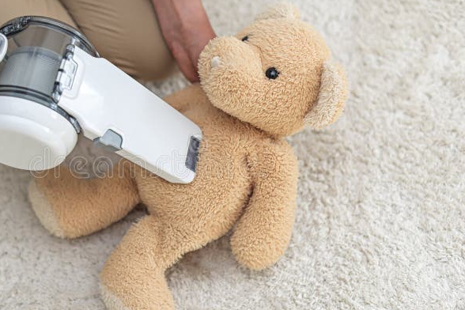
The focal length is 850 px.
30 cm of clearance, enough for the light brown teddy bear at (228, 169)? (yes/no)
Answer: Yes
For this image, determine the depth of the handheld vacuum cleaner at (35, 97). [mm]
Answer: 935 mm
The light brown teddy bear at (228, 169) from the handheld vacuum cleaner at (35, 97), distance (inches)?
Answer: 10.0 in
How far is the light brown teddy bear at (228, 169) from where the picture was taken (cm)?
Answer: 102.9 cm
